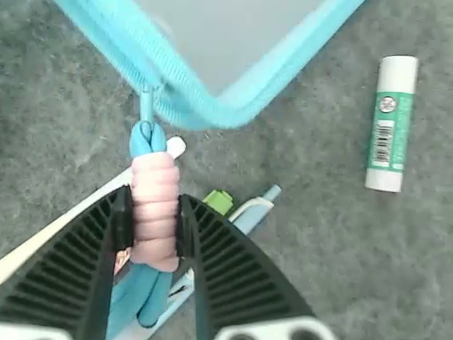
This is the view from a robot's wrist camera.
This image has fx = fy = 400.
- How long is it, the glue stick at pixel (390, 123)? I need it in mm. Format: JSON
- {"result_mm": 82}
